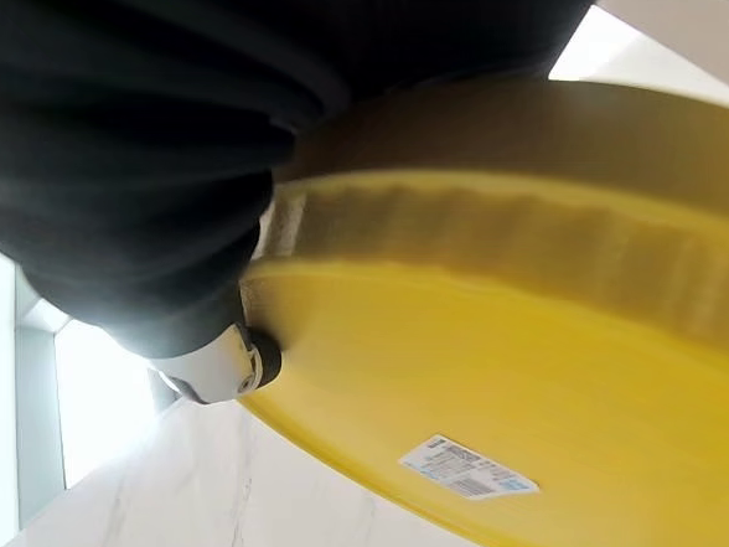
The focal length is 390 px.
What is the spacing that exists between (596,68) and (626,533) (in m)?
0.345

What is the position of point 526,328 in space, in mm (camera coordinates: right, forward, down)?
(33, 81, 11)

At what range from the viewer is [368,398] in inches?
5.60

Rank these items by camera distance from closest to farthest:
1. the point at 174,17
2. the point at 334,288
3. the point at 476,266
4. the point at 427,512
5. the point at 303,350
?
the point at 174,17 → the point at 476,266 → the point at 334,288 → the point at 303,350 → the point at 427,512

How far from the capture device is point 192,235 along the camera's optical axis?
0.053 metres

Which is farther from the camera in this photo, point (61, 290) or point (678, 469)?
point (678, 469)

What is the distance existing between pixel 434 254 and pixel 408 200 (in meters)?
0.011

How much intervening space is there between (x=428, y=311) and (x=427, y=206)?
3.0 cm

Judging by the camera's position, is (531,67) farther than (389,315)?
No

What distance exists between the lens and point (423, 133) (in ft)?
0.225

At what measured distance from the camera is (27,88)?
0.145 ft

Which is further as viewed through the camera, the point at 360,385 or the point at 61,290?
the point at 360,385

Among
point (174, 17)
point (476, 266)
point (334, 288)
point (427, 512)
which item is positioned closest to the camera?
point (174, 17)

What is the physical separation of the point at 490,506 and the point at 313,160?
18.8cm

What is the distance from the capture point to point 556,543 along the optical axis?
0.186m

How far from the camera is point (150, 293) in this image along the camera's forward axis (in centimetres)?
6.2

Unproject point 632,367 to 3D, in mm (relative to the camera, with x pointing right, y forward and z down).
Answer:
(54, 80, 19)

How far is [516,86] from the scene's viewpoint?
0.067m

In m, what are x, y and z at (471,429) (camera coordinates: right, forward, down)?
(0.037, 0.132, 0.054)

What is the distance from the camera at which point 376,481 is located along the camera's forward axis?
21.1cm

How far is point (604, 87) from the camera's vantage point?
0.219 feet

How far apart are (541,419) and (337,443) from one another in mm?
105
